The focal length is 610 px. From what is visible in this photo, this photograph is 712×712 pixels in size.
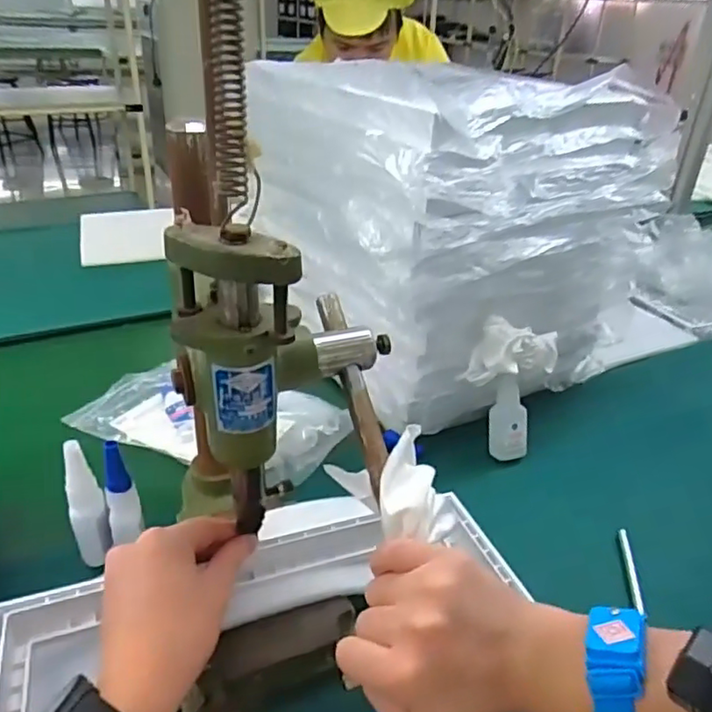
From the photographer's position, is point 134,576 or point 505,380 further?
point 505,380

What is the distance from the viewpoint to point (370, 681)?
0.320 metres

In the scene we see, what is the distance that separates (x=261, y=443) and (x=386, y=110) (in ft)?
0.938

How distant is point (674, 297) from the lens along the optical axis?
3.002 ft

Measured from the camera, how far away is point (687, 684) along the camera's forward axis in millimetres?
244

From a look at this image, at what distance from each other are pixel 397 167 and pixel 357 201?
60 mm

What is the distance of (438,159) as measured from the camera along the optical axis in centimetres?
46.7

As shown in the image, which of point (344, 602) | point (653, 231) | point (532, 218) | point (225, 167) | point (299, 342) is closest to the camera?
point (225, 167)

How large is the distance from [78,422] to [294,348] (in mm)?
349

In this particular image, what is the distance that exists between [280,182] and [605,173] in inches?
12.56

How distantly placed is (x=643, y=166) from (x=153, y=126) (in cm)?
235.3

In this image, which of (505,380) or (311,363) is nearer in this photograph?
(311,363)

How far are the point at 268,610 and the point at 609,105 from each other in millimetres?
515

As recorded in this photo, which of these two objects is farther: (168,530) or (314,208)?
(314,208)

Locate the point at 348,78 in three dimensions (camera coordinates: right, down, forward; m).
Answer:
(-0.006, -0.231, 0.509)

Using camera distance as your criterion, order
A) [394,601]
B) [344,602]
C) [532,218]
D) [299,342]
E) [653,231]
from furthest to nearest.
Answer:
1. [653,231]
2. [532,218]
3. [344,602]
4. [299,342]
5. [394,601]

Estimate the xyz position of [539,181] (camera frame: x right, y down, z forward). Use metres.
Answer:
(0.153, -0.145, 0.512)

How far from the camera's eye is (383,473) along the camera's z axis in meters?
0.365

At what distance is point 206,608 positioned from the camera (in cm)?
35.2

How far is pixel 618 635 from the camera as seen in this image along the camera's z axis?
302 millimetres

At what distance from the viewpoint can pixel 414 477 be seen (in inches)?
14.32

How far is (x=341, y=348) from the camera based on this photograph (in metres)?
0.384

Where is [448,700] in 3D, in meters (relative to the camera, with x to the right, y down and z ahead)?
(0.047, 0.175, 0.311)
